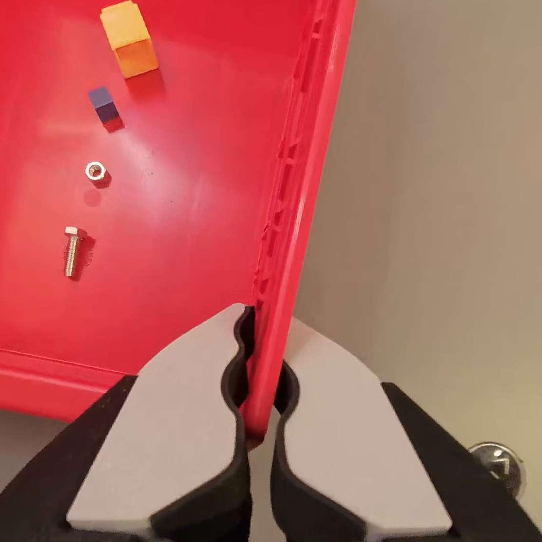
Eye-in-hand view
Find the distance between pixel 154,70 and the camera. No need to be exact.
0.23 metres
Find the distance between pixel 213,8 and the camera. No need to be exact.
0.24 metres
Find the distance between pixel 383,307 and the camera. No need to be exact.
0.21 metres
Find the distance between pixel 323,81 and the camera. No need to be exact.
0.12 metres
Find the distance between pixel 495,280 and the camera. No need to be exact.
0.22 metres
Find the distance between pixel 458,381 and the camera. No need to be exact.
0.20 metres
